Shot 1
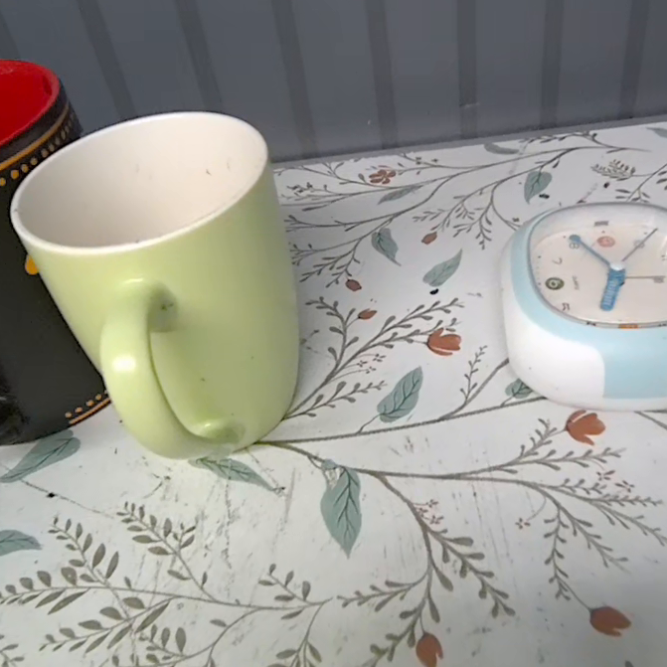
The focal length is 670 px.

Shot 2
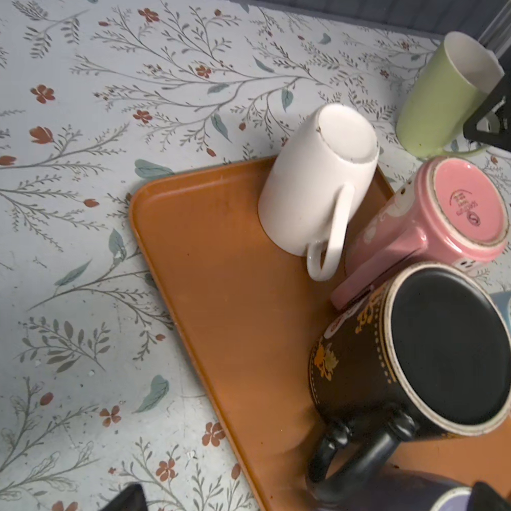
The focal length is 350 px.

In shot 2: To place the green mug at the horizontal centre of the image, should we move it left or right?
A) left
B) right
A)
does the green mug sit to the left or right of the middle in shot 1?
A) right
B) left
B)
